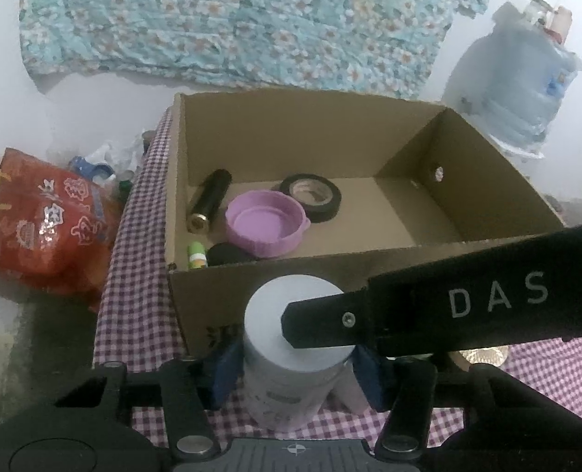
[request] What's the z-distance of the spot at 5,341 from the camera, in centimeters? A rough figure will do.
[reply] 63 cm
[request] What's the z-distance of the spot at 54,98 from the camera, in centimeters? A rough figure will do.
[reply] 82 cm
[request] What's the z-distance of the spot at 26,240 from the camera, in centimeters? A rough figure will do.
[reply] 51 cm
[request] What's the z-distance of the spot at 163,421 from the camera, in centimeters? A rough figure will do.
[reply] 19 cm
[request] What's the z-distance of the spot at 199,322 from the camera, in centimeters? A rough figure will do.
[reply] 18 cm
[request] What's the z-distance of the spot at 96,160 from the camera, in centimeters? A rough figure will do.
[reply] 92 cm
